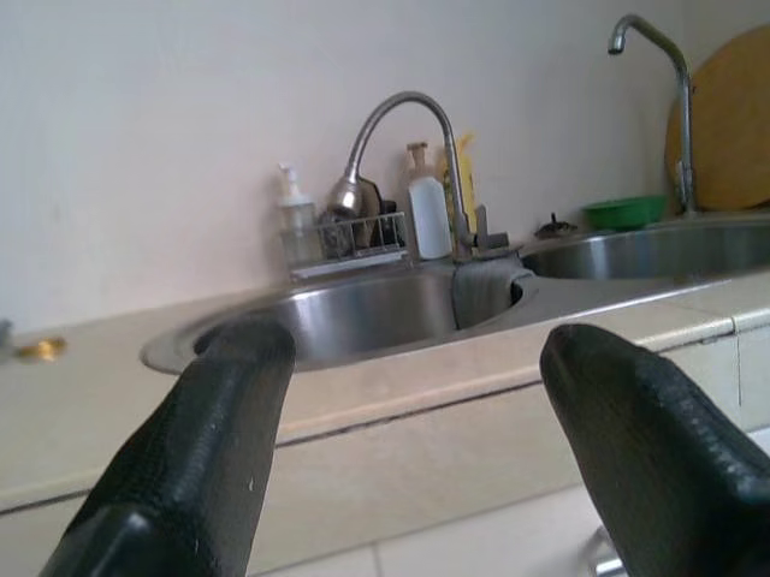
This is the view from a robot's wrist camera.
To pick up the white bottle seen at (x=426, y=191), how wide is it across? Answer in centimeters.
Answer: 5.4cm
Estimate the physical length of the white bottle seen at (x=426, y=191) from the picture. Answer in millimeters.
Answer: 137mm
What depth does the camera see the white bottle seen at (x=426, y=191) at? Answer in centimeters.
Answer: 81.6cm
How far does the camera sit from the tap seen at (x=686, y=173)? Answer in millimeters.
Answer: 872mm
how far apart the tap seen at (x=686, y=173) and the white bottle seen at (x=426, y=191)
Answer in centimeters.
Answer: 47.8cm
